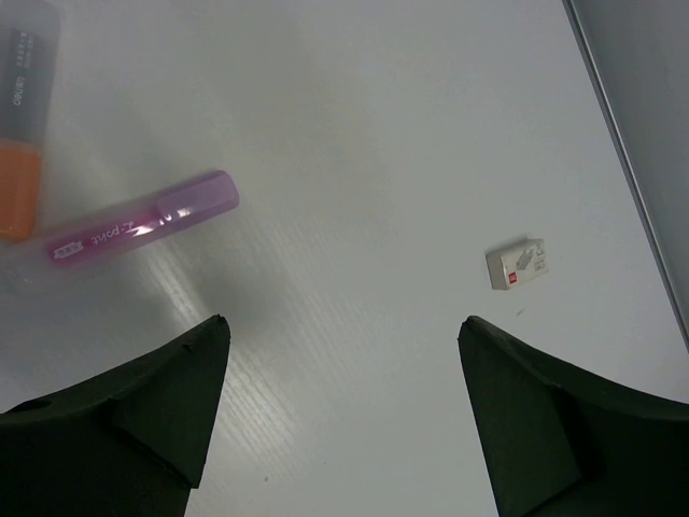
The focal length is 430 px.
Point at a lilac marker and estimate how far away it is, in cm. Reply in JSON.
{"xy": [41, 261], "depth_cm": 20.2}
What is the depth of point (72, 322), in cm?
21.5
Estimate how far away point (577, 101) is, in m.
0.419
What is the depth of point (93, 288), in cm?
22.0
